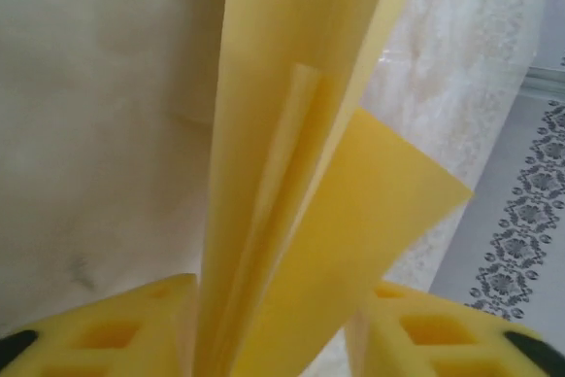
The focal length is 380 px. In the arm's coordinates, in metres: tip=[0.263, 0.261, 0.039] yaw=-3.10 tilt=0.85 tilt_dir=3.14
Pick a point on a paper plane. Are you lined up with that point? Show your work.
Paper plane: pixel (288, 56)
Spot straight below the gripper: (184, 232)
Gap right in the image: about 0.012 m
Gap up in the image: about 0.055 m
Image right, in the arm's axes = (cos(yaw), sin(yaw)) = (cos(-3.10), sin(-3.10)) = (-0.999, -0.042)
Image up, in the arm's axes = (-sin(yaw), cos(yaw)) = (0.042, -0.999)
Move = gap right * image right + gap up * image up = 0.012 * (-0.999, -0.042) + 0.055 * (0.042, -0.999) = (-0.010, -0.055) m
Goal = tip + move = (0.263, 0.261) + (-0.010, -0.055) = (0.253, 0.206) m
Length of the move = sqrt((-0.010)^2 + (-0.055)^2) = 0.056 m
Lined up (within 0.02 m)? 0.056 >= 0.02, so no
